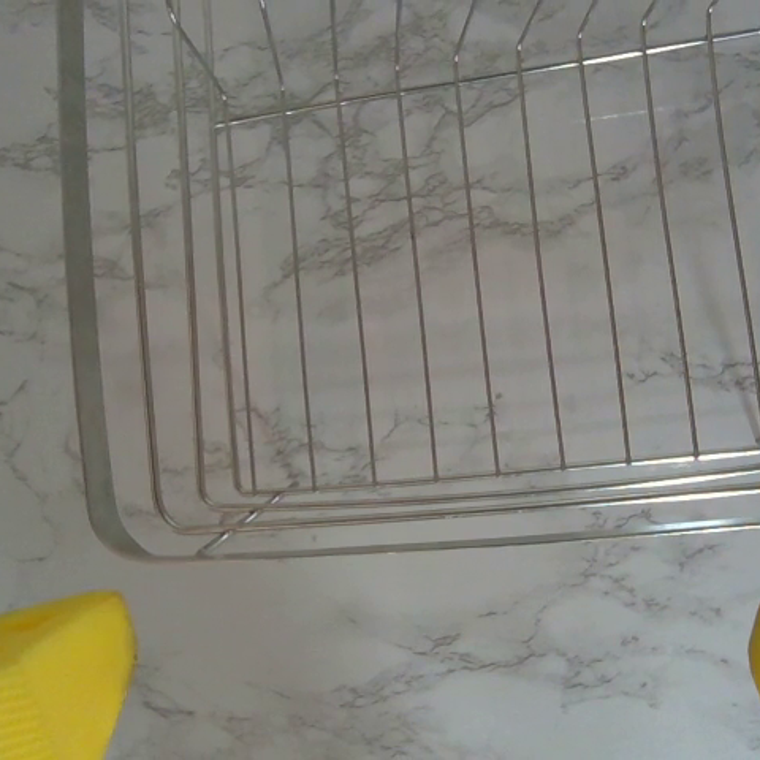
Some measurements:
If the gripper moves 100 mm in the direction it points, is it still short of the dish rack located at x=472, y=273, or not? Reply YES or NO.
YES
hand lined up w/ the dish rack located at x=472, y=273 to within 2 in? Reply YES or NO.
YES
